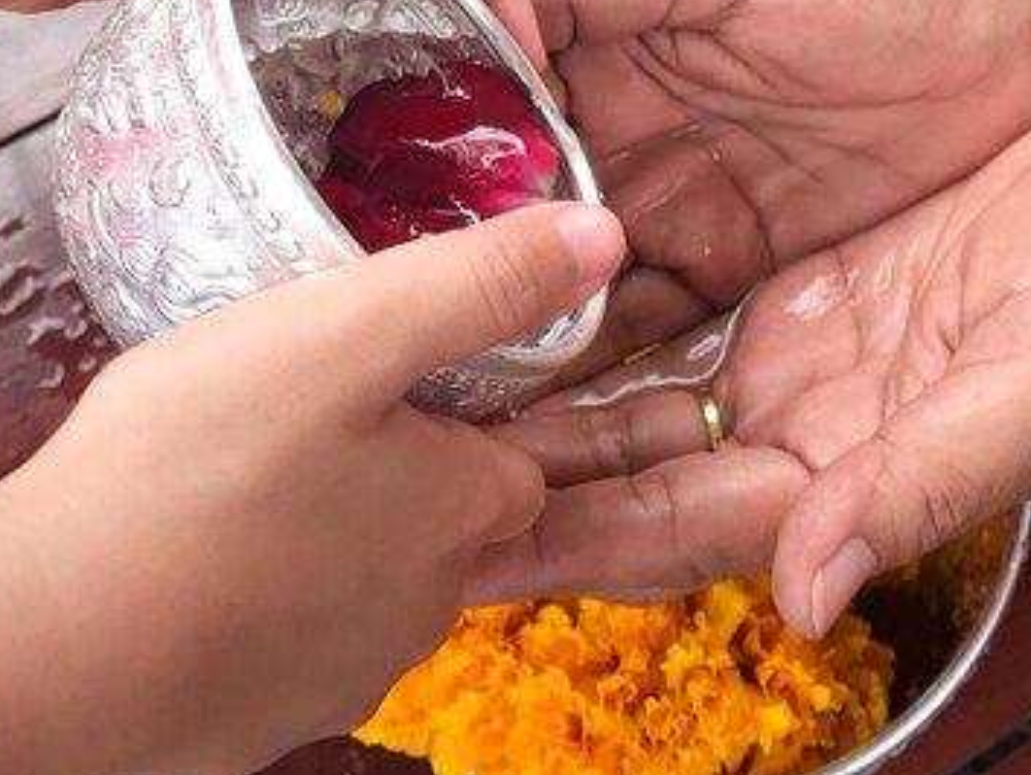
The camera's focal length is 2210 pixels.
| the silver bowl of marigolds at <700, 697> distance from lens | 0.520 metres |
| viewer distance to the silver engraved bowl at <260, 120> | 0.421 metres |
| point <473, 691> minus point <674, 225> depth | -0.091 metres |
